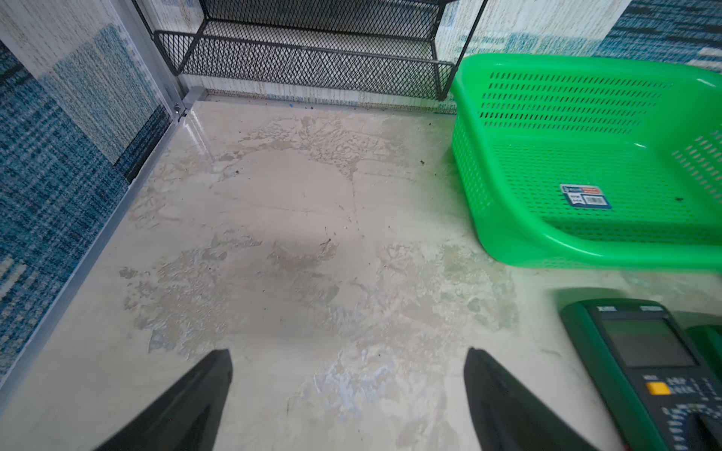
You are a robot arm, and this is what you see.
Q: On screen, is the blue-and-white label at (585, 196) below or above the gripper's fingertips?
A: above
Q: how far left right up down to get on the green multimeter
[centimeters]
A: right: 21.9 cm, down: 9.8 cm
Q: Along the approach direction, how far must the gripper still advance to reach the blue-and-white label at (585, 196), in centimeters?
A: around 23.5 cm
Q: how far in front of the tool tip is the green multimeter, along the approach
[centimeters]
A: around 6.0 cm
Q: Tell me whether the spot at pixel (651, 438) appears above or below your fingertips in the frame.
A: below
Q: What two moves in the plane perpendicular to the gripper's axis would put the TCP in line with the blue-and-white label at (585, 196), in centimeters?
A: right: 29.7 cm, down: 3.1 cm
